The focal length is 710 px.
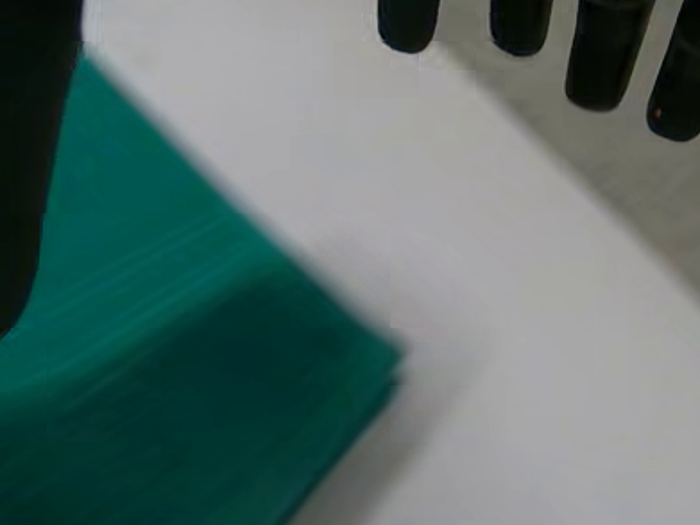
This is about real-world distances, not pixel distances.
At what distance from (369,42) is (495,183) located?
0.487 ft

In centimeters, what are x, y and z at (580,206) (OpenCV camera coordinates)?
(19.3, -4.6, 58.3)

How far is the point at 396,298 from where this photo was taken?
34.4 centimetres

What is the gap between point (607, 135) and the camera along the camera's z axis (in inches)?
23.34

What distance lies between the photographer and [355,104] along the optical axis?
463mm

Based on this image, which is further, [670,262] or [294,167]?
[670,262]

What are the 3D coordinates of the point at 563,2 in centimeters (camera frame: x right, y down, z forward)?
(17.3, -21.1, 57.3)

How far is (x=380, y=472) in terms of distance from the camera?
0.267 metres

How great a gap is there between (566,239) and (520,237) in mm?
64

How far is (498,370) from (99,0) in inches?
10.93

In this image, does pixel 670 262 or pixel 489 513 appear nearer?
pixel 489 513

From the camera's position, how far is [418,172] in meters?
0.448

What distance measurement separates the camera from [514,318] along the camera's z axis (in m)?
0.398

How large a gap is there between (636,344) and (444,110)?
0.225 metres

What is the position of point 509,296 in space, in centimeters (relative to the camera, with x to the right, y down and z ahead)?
(9.4, 2.0, 41.0)

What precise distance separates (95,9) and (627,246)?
0.440m

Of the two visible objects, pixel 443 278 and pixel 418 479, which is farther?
pixel 443 278

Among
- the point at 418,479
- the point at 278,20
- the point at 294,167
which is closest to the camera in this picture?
the point at 418,479

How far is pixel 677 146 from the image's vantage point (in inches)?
22.39

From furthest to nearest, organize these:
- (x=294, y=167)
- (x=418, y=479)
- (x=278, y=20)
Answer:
(x=278, y=20) > (x=294, y=167) > (x=418, y=479)

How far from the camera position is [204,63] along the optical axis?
1.281ft

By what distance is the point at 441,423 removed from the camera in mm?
302

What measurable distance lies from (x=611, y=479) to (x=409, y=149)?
9.24 inches
